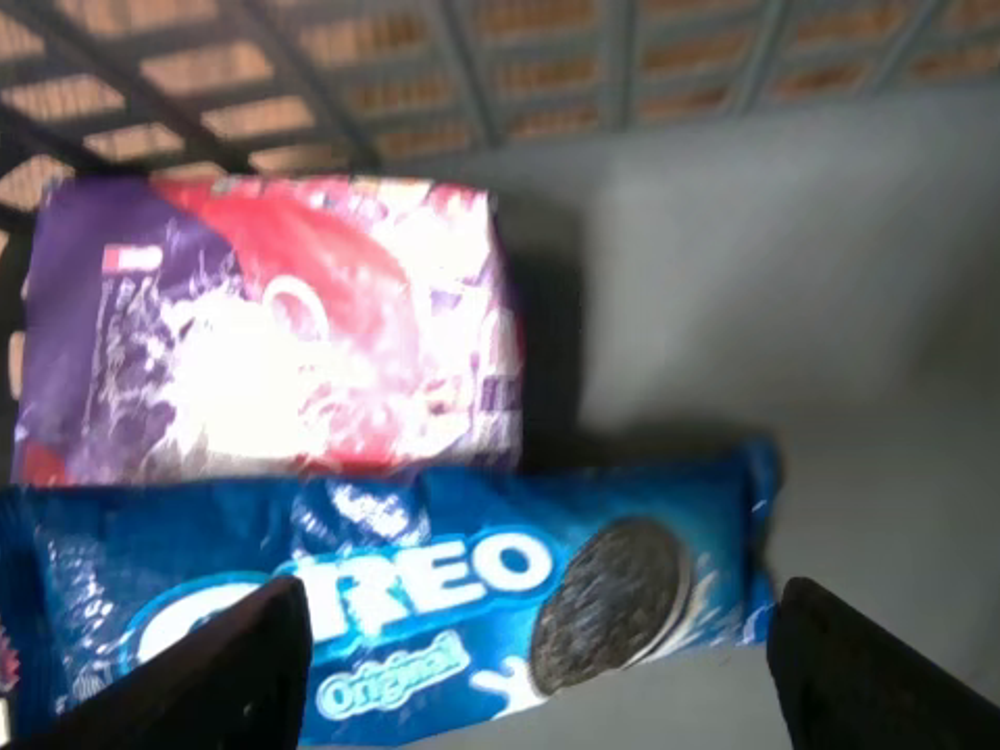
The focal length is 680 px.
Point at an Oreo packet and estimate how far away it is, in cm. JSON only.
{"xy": [501, 584], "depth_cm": 15.1}
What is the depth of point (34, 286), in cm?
16.8
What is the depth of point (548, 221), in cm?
20.9
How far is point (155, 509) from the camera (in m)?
0.143
